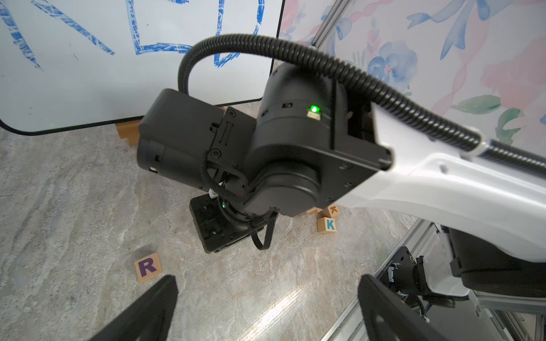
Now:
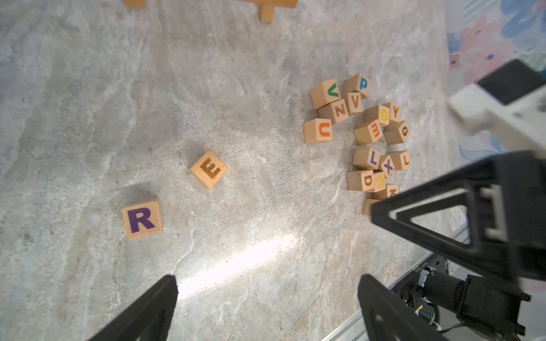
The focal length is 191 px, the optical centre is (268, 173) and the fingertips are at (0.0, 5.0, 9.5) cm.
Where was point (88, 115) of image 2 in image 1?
[109, 210]
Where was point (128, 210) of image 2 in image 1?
[138, 262]
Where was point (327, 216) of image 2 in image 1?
[288, 239]
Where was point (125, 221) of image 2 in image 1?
[137, 270]
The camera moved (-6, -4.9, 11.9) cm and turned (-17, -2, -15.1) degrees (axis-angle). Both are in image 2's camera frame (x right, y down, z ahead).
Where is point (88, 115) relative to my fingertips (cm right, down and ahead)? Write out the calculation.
Match in image 1: (109, 210)
Lens distortion: small
With the camera's turn undone = (109, 210) rotated by (17, 2, 15.1) degrees = (120, 112)
Disparity in x = 120 - 88 = 32 px
Pixels from centre = 120 - 268 = -148 px
Depth = (focal length · move right - pixels from centre · move ahead) / disparity = (191 · (-6) - (-148) · 11.9) / 32 = (-1146 - (-1761.2)) / 32 = 615.2 / 32 = 19.2 cm
Right of the camera ≈ -18.2 cm
Down from the camera ≈ -5.5 cm
From the fingertips = (right, down, depth) - fingertips = (-18.2, -5.5, 19.2) - (0.0, 5.0, 9.5) = (-18.2, -10.5, 9.7) cm
Between the fingers? no
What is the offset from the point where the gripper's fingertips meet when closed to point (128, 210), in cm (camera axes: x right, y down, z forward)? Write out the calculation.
Match in image 1: (138, 262)
Lens distortion: small, but non-square pixels can throw off triangulation
Depth by eye ≈ 17.5 cm
Right of the camera ≈ -12.9 cm
Down from the camera ≈ 3.2 cm
From the fingertips = (right, down, depth) - fingertips = (-12.9, 3.2, 17.5) - (0.0, 5.0, 9.5) = (-12.9, -1.8, 8.0) cm
Between the fingers? no
